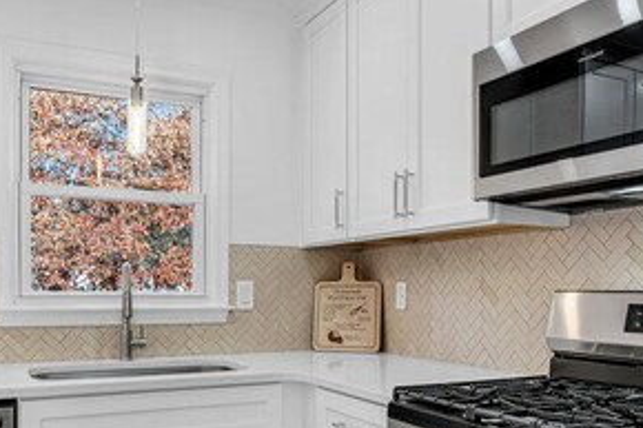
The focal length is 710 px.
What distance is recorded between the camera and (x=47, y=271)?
111 inches

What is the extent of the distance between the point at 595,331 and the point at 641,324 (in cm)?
15

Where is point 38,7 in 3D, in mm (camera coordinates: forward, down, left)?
(2848, -809, 1126)

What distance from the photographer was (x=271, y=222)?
128 inches

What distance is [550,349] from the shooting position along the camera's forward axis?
7.19 feet

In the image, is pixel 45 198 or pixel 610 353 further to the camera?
pixel 45 198

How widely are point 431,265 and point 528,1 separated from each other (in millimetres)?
1152

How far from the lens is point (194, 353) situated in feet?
9.71

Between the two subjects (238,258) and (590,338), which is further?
(238,258)

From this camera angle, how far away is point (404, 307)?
3016 mm

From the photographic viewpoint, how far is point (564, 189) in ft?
6.28

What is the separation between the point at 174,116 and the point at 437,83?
130 cm

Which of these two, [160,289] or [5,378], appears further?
[160,289]

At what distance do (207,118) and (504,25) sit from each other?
149 centimetres

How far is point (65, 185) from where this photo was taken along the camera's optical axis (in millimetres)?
2900

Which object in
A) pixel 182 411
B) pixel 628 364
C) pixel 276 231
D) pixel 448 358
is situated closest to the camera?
pixel 628 364

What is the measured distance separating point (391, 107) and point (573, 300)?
945 millimetres

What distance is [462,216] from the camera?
7.32ft

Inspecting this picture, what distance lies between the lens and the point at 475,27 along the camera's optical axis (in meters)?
2.23

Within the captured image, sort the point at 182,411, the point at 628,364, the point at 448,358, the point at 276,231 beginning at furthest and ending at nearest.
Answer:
the point at 276,231 → the point at 448,358 → the point at 182,411 → the point at 628,364

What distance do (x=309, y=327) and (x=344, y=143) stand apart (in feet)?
2.94

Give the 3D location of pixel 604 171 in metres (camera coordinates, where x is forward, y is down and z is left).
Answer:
(1.73, -0.09, -0.65)

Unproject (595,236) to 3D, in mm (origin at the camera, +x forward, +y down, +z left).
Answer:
(2202, 75, -816)
